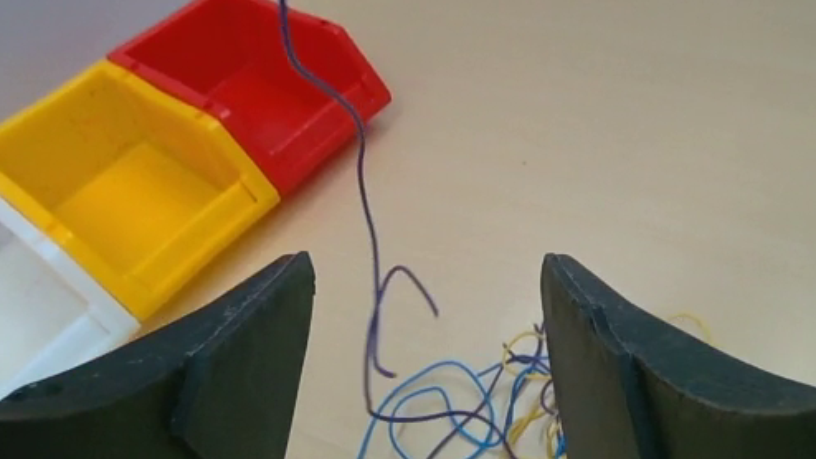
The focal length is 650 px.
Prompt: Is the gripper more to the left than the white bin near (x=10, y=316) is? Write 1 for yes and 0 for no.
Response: 0

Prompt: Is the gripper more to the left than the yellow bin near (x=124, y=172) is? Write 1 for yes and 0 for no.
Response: 0

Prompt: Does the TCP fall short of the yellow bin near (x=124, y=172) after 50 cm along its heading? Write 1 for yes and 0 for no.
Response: 0

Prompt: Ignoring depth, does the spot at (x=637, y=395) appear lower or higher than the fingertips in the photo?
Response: In the photo, the spot at (x=637, y=395) appears lower than the fingertips.

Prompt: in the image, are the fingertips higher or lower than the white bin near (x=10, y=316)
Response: The fingertips are higher in the image.

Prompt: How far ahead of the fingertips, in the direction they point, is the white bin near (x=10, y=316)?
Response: The white bin near (x=10, y=316) is 130 mm ahead.

